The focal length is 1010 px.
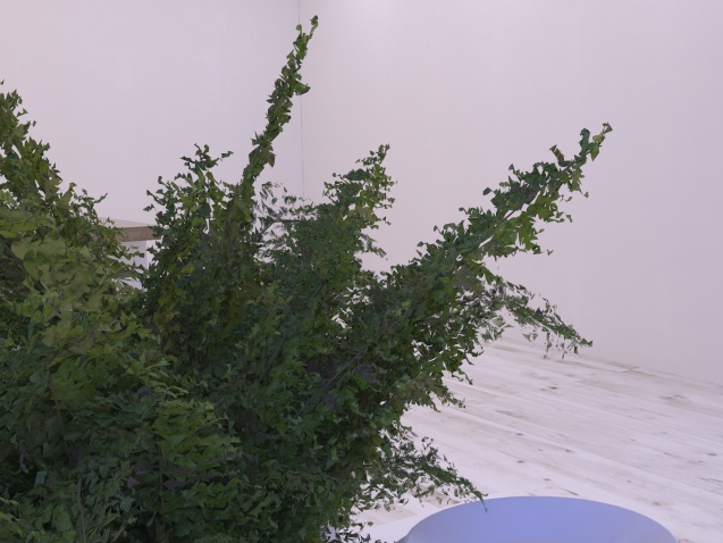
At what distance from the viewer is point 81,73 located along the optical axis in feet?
21.3

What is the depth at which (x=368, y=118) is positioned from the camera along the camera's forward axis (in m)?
6.63

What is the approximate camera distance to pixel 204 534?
491mm

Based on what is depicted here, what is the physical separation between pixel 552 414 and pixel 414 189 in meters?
2.50

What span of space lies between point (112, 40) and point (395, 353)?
21.2ft

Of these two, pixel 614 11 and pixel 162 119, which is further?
pixel 162 119

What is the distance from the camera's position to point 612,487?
3164 mm

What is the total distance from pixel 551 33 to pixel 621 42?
49 centimetres

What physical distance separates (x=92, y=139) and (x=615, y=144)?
3468 millimetres

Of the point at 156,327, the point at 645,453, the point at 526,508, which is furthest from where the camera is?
the point at 645,453

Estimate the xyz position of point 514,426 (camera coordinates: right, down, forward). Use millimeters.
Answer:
(590, 594, 3882)

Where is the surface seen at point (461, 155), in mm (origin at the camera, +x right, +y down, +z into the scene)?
(583, -679, 5827)

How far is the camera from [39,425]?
1.40 ft

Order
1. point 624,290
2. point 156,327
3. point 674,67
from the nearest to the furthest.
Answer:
point 156,327
point 674,67
point 624,290

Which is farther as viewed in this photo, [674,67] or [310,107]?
[310,107]

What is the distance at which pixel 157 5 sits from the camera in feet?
22.0

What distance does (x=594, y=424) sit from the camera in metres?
3.87

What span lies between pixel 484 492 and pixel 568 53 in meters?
2.66

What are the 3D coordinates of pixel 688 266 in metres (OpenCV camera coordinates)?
(1.48, -0.02, 4.50)

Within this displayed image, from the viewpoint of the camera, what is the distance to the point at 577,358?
506cm

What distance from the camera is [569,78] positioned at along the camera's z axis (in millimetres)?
5025

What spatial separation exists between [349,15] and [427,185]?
4.67ft

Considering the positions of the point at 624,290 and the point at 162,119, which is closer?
the point at 624,290
